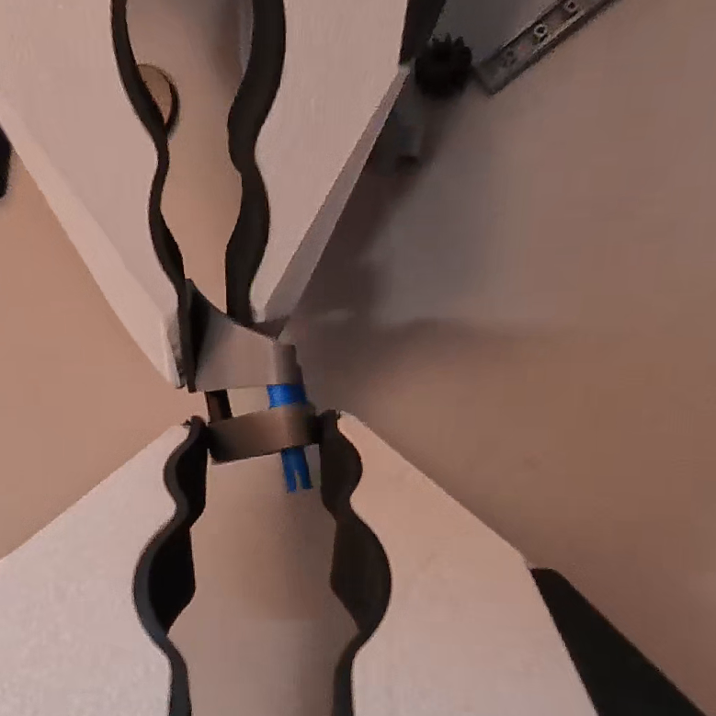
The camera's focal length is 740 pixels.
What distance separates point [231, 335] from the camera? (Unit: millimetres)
141 mm.

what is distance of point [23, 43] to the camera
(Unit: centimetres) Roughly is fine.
11 cm.

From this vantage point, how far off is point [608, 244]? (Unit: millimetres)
184 mm.

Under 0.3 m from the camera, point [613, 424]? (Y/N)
Y.

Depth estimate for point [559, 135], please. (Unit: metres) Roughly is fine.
0.19 m.

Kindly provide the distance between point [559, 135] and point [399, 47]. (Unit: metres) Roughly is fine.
0.08 m.

